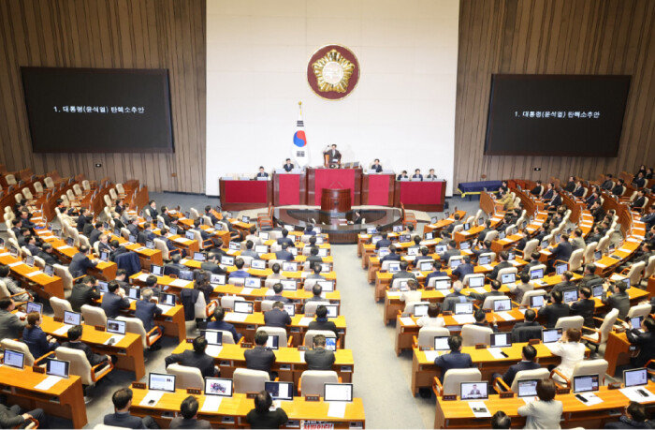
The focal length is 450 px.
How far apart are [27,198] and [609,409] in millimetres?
16786

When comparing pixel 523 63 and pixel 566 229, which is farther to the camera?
pixel 523 63

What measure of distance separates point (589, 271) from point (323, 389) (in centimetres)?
593

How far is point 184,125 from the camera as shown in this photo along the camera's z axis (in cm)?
1858

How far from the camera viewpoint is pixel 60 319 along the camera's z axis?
22.6 feet

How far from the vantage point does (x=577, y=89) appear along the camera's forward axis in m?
18.5

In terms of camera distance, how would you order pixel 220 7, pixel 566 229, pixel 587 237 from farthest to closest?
pixel 220 7, pixel 566 229, pixel 587 237

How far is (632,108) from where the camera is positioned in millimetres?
18906

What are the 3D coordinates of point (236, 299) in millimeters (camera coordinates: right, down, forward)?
(-1545, 1426, 7645)

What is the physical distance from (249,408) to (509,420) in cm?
267

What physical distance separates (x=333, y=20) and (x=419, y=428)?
15.5m

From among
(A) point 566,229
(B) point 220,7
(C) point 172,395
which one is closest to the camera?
(C) point 172,395

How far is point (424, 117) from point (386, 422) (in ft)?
47.6

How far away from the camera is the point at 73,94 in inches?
701

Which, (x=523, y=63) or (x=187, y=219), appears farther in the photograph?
(x=523, y=63)

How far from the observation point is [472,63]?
60.7ft

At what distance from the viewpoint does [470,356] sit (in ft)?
19.3

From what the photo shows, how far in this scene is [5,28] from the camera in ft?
57.3

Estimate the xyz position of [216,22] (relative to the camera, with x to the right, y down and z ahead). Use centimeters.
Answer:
(-426, -740, 1733)

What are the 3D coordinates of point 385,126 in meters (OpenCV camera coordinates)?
(2.36, -3.65, 18.55)

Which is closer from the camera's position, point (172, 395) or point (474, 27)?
point (172, 395)

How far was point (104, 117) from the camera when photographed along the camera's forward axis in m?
18.1

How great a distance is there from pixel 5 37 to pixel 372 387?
766 inches
